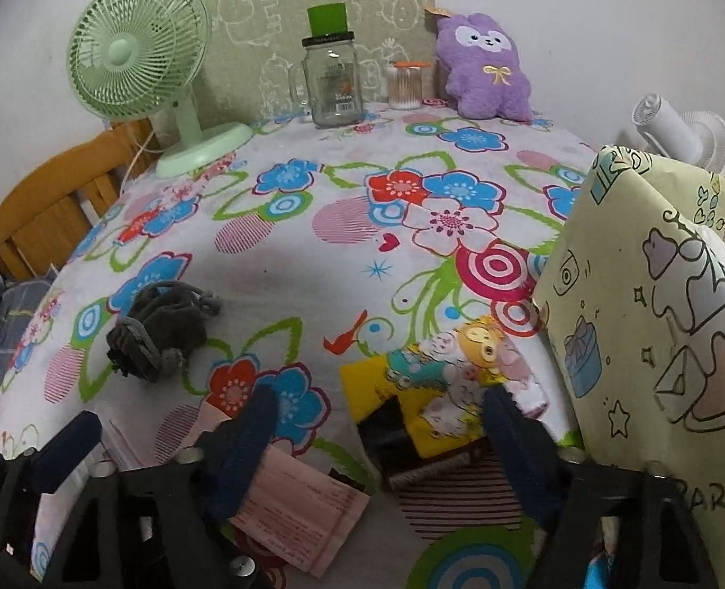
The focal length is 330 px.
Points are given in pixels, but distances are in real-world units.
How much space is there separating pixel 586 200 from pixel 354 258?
143mm

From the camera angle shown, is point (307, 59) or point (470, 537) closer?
point (470, 537)

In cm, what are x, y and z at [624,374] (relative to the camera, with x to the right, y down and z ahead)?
(8.1, 2.5, 7.5)

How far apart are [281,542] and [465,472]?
0.077m

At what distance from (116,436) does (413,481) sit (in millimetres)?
164

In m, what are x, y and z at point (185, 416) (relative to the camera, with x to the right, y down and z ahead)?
(-0.092, 0.062, 0.142)

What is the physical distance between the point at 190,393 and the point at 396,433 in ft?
0.374

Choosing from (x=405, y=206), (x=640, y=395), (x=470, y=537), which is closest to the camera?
(x=640, y=395)

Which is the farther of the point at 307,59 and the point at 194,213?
the point at 307,59

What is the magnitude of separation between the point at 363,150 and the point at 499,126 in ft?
0.667

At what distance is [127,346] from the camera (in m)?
0.135

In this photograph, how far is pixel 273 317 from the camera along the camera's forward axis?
0.597 ft

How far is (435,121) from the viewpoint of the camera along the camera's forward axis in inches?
15.64

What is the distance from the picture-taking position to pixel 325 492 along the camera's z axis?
0.347ft

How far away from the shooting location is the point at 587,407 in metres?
0.099

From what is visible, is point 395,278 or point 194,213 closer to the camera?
point 395,278

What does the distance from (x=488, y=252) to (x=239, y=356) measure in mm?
163

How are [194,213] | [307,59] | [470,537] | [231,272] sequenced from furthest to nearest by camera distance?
[307,59] → [194,213] → [231,272] → [470,537]

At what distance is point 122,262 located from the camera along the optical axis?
0.845ft

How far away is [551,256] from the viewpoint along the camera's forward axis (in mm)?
126

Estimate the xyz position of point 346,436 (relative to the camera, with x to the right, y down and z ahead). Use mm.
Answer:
(-7, 60, 129)

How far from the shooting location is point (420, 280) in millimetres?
188

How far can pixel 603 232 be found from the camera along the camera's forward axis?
8.5 cm
